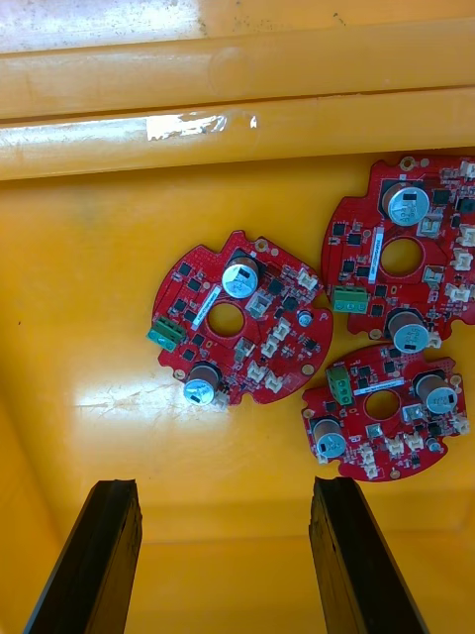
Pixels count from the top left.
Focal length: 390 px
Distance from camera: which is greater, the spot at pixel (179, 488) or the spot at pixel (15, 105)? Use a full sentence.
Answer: Between the spot at pixel (179, 488) and the spot at pixel (15, 105), the one lying at greater depth is the spot at pixel (179, 488).
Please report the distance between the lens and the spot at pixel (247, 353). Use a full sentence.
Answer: The range from the camera to the spot at pixel (247, 353) is 20.5cm.
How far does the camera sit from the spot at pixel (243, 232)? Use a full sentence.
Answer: Relative to the camera, the spot at pixel (243, 232) sits at a depth of 18.6cm.
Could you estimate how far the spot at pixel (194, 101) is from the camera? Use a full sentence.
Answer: The camera sees the spot at pixel (194, 101) at a depth of 10.6cm.
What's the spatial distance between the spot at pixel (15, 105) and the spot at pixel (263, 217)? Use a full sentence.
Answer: The Euclidean distance from the spot at pixel (15, 105) to the spot at pixel (263, 217) measures 11.0cm.
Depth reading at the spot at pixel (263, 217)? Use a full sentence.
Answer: From where the picture was taken, the spot at pixel (263, 217) is about 18.5cm away.
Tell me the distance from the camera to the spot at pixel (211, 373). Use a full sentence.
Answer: The distance from the camera to the spot at pixel (211, 373) is 20.7cm.
